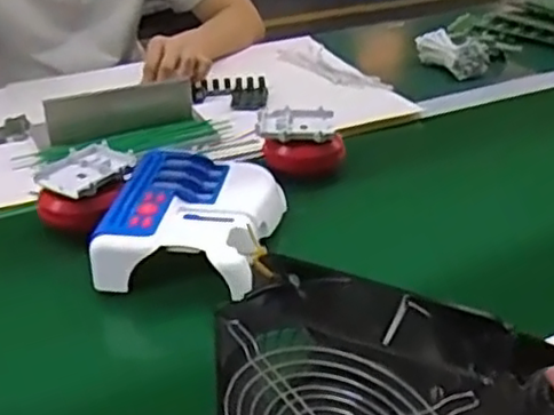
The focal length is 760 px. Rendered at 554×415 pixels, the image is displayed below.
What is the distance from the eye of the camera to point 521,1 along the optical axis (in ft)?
4.128

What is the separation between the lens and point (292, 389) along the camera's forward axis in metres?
0.403

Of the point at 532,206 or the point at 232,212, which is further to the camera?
the point at 532,206

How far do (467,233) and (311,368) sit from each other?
2.173 feet

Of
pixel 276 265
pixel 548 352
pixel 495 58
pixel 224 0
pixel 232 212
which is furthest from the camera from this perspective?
pixel 224 0

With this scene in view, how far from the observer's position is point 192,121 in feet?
2.990

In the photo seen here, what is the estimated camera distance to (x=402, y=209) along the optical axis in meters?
0.970

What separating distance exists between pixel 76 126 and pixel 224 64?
31.8 centimetres

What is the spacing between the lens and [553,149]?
1.001 meters

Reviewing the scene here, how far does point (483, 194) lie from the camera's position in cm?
101.0

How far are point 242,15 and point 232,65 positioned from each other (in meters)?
0.157

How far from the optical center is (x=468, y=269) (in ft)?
3.309

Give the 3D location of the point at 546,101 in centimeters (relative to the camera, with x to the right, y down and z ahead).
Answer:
(35.3, -13.9, 98.2)

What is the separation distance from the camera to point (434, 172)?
3.247 ft

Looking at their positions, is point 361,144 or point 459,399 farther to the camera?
point 361,144

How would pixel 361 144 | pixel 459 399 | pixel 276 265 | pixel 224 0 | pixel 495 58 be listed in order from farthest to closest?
pixel 224 0, pixel 495 58, pixel 361 144, pixel 276 265, pixel 459 399

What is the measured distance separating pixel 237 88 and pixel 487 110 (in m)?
0.329

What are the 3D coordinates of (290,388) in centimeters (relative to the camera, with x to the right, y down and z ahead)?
(0.7, 9.7, 40.3)

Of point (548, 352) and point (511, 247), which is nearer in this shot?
point (548, 352)

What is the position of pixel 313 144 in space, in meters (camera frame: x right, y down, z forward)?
(0.038, -0.067, 0.804)

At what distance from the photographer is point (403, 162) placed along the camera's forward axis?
0.974 meters

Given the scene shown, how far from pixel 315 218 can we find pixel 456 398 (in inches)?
21.44

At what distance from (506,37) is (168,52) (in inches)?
22.55
